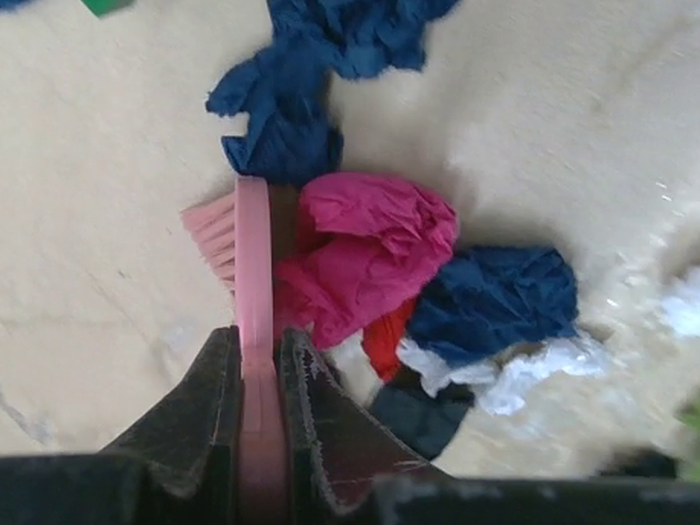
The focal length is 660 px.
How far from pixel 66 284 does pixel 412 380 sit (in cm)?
17.9

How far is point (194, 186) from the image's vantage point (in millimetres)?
265

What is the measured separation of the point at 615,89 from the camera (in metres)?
0.202

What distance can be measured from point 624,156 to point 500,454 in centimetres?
13.8

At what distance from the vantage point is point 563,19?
19.6 centimetres

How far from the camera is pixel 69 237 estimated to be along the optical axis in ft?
0.999

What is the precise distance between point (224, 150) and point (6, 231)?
6.19 inches

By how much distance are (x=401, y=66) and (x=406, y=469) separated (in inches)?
6.06

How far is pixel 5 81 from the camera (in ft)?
0.882

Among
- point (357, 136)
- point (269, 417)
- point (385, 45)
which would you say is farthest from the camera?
point (357, 136)

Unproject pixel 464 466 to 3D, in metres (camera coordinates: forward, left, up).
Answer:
(0.297, -0.049, -0.089)

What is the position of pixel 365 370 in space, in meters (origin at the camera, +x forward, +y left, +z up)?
(0.286, -0.006, -0.046)

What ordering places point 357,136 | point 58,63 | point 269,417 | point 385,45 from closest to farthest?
point 269,417 → point 385,45 → point 357,136 → point 58,63

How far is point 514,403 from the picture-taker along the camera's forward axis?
0.888 ft

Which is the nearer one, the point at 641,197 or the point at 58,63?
the point at 641,197

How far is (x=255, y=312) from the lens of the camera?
0.435ft

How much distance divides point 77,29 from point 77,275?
123mm

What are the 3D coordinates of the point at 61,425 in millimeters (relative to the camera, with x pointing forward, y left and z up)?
(389, 178, -100)

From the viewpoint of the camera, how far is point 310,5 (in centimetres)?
20.6

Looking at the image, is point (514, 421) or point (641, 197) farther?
point (514, 421)

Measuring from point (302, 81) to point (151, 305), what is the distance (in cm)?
14.5

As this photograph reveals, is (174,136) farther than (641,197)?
Yes

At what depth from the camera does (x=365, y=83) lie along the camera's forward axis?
22.3 cm
